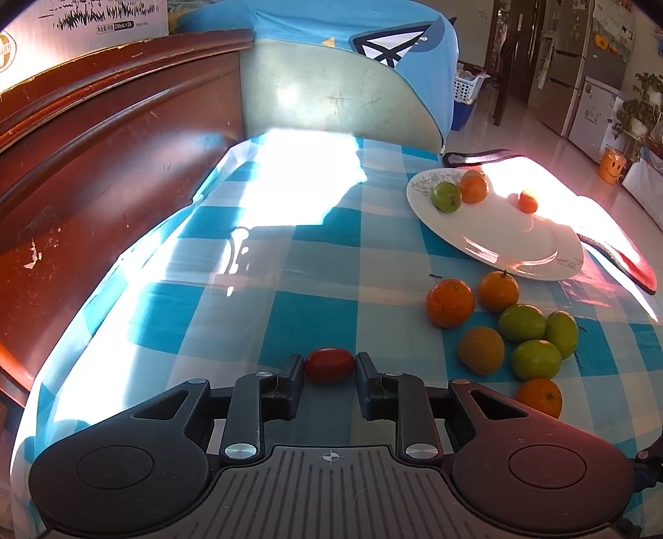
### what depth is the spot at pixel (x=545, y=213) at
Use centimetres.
Around 30.0 centimetres

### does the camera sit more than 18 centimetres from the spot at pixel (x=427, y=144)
Yes

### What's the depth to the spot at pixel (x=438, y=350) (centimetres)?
Around 18.3 centimetres

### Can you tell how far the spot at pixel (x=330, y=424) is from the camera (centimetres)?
Around 14.9 centimetres

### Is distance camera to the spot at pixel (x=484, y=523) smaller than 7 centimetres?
Yes

